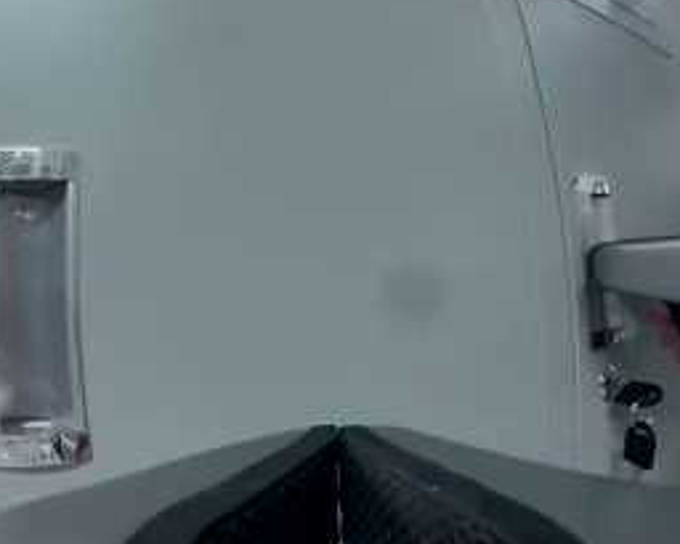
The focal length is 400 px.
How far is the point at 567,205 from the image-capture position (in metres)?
0.21

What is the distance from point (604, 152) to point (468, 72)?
0.400ft

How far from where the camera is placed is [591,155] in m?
0.23

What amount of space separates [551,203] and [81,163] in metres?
0.22

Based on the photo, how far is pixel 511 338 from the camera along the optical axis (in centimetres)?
18.8

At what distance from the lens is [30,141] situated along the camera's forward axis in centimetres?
11.1

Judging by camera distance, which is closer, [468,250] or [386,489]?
[386,489]

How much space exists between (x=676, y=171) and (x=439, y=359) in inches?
11.76

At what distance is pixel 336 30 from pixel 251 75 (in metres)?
0.05

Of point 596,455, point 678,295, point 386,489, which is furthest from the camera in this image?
point 596,455

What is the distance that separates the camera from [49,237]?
0.372 feet

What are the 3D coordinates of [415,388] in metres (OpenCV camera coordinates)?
(0.032, 0.049, 0.165)

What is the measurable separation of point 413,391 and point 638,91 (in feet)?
1.01

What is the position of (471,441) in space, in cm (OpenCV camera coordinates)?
(6.0, 7.9, 17.6)

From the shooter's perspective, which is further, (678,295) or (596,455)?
(596,455)

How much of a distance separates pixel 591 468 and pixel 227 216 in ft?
0.82

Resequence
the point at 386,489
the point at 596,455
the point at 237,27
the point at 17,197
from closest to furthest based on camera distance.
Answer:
the point at 386,489
the point at 17,197
the point at 237,27
the point at 596,455

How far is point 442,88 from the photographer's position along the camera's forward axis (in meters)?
0.18

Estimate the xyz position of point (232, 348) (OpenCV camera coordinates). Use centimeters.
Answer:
(-3.7, 2.7, 13.7)

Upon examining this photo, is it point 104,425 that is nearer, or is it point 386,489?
point 386,489

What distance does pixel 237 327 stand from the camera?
138 millimetres

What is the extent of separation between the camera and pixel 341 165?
6.16 inches

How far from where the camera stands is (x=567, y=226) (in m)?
0.21
